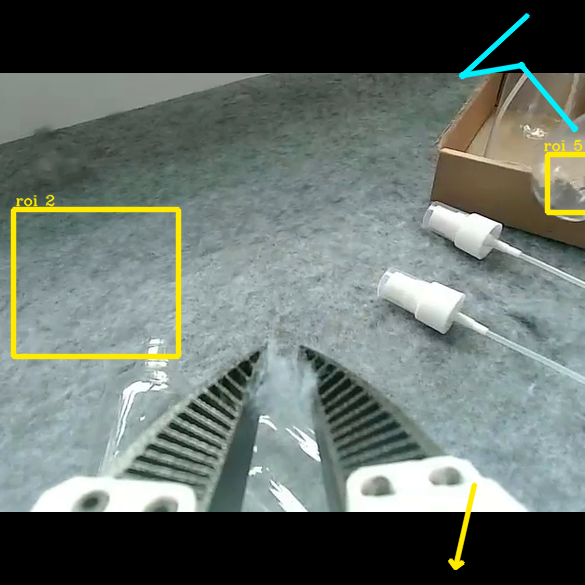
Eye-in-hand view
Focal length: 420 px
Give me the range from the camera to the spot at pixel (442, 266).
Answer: Roughly 10.4 inches
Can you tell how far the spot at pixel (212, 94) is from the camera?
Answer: Roughly 17.5 inches
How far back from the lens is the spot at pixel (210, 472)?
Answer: Roughly 3.4 inches
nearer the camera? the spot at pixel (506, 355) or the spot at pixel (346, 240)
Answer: The spot at pixel (506, 355)
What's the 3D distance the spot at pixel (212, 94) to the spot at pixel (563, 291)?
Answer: Roughly 14.7 inches
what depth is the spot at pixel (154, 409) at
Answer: Roughly 8.4 inches
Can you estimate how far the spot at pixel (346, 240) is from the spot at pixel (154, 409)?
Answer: Roughly 6.3 inches
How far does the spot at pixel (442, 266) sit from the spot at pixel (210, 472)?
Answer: Roughly 8.5 inches
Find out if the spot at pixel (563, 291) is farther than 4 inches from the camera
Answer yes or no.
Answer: Yes
